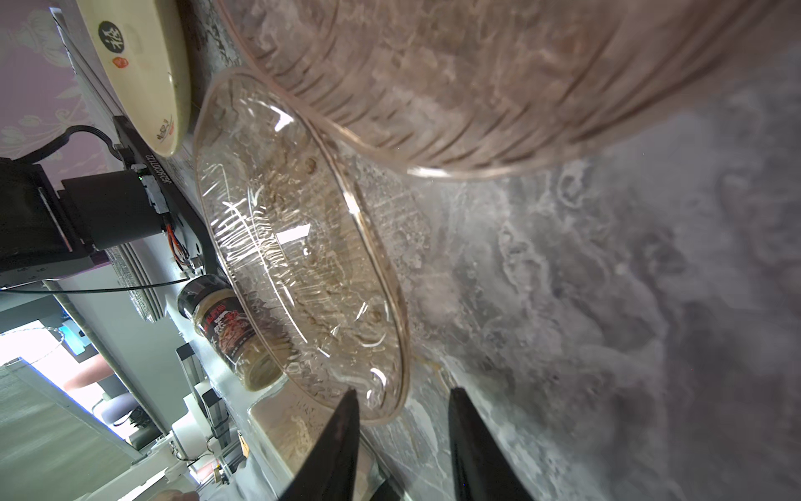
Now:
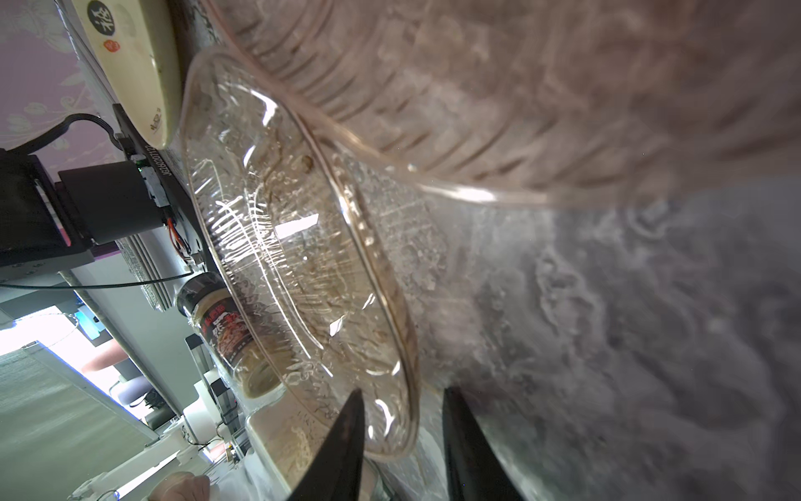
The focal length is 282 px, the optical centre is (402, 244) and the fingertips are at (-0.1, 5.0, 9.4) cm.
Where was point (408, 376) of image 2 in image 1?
[400, 349]
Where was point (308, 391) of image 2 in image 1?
[308, 378]
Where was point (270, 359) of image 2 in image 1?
[271, 350]
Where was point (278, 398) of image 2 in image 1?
[278, 389]
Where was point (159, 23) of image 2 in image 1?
[176, 44]
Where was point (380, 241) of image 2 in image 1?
[376, 228]
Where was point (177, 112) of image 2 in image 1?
[189, 122]
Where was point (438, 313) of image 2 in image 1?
[424, 288]
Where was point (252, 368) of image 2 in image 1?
[253, 361]
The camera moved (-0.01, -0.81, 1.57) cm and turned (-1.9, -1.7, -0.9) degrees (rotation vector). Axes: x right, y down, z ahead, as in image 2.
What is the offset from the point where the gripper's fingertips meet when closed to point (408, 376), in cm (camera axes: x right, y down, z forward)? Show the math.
Match in image 1: (400, 349)
Lens distortion: small
Corrected for the turn = (400, 349) rotated by (1.9, 1.7, 0.9) degrees = (407, 339)
Disparity in y = 339 − 376 = -37 px
Pixels from centre = 339 − 244 = 95 px
Depth = (focal length × move down − pixels from centre × move ahead) / disparity = (282 × (-0.81) − 95 × 1.57) / (-37) = (-228.42 − 149.15) / (-37) = -377.57 / (-37) = 10.2 cm
Right of the camera ≈ 0.2 cm
Down from the camera ≈ 4.5 cm
From the fingertips = (right, down, depth) − fingertips = (0.2, 4.5, 10.2) − (-0.1, 5.0, 9.4) = (0.3, -0.5, 0.8) cm
Would the fingertips close on that exact spot? maybe
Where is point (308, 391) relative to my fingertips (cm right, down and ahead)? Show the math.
Match in image 1: (308, 378)
Lens distortion: small
Corrected for the turn = (308, 378) rotated by (1.9, 1.7, 0.9) degrees = (317, 364)
Disparity in y = 364 − 391 = -27 px
Pixels from centre = 364 − 244 = 120 px
Depth = (focal length × move down − pixels from centre × move ahead) / disparity = (282 × (-0.81) − 120 × 1.57) / (-27) = (-228.42 − 188.4) / (-27) = -416.82 / (-27) = 15.4 cm
Right of the camera ≈ -5.1 cm
Down from the camera ≈ 7.5 cm
From the fingertips = (right, down, depth) − fingertips = (-5.1, 7.5, 15.4) − (-0.1, 5.0, 9.4) = (-5.0, 2.5, 6.0) cm
Would the fingertips close on that exact spot? no
